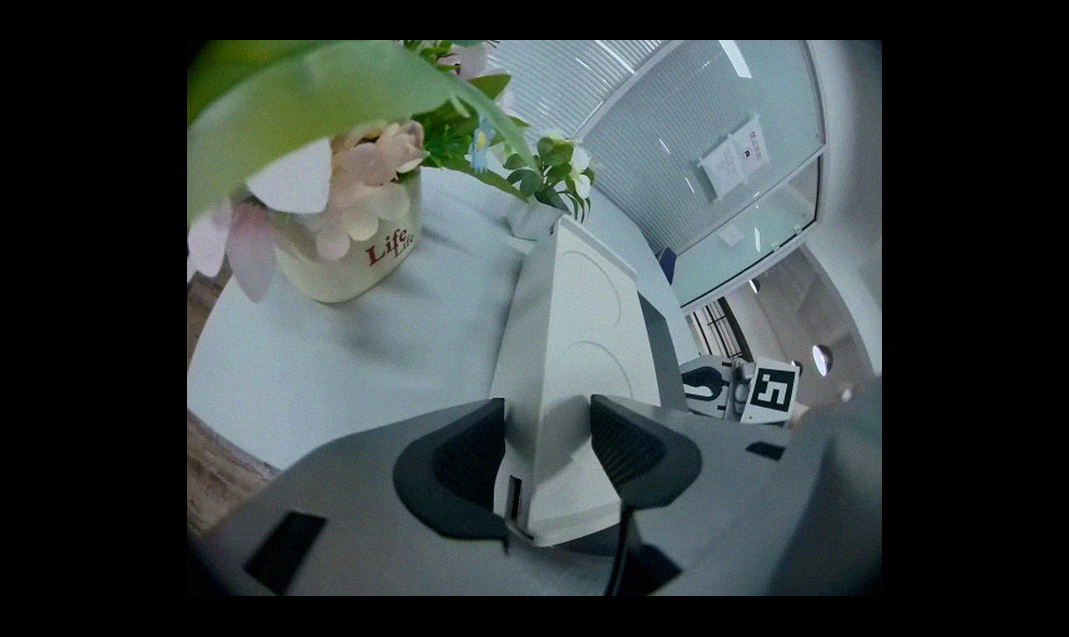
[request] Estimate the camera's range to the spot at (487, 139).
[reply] 8.1 cm.
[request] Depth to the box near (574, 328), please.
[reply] 12.5 cm.
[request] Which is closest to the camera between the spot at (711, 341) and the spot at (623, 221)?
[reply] The spot at (623, 221).
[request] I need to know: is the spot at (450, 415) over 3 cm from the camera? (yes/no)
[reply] Yes.
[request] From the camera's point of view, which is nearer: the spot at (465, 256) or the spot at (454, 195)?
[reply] The spot at (465, 256).
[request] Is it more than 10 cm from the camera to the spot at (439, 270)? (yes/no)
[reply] Yes.
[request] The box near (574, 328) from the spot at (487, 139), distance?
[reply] 13.0 cm.
